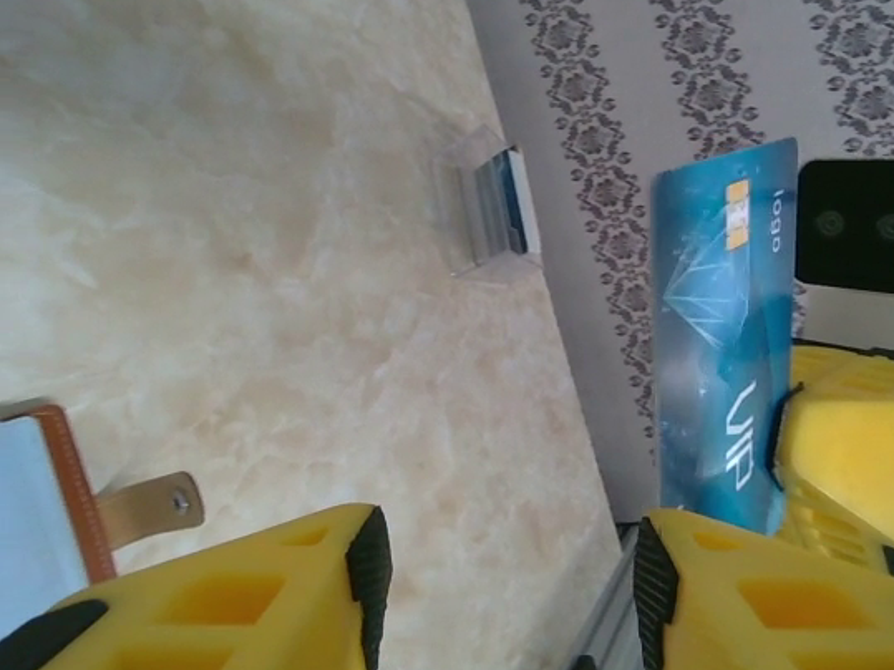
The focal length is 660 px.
1. How far off are the gripper fingertips from the blue credit card (metres)? Digits only.
0.060
